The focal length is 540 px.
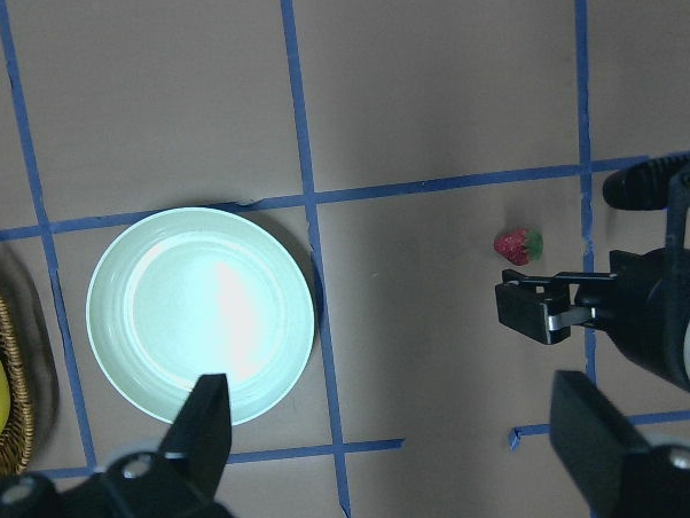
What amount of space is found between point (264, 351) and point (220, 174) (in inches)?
6.34

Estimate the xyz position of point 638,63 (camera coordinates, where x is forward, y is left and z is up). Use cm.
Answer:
(44.0, -24.3, 16.2)

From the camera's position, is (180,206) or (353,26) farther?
(180,206)

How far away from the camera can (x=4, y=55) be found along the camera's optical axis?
45.1cm

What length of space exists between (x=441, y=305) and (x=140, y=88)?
1.050 ft

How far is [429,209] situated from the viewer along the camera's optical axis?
1.527 ft

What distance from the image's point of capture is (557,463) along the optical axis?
508mm

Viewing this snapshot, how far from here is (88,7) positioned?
1.452ft

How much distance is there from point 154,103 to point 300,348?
0.244 meters

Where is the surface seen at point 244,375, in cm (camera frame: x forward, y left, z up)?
(48.9, 9.1, -10.6)

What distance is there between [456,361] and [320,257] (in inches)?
6.20

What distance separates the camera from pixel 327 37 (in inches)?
17.40

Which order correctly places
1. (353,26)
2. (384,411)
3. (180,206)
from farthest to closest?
(384,411) → (180,206) → (353,26)

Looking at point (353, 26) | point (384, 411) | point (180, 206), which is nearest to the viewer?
point (353, 26)

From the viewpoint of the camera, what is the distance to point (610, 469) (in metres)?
0.111

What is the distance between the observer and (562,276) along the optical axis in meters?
0.350

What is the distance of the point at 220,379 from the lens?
0.140 meters

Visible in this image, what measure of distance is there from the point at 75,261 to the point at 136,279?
60 mm

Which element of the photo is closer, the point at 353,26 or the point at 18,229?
the point at 353,26

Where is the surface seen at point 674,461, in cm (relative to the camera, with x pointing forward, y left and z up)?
(9.7, -6.0, -3.7)

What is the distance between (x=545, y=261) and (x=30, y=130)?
0.461 m

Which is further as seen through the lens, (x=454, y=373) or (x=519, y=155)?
(x=454, y=373)

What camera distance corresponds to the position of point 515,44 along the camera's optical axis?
43.9 centimetres
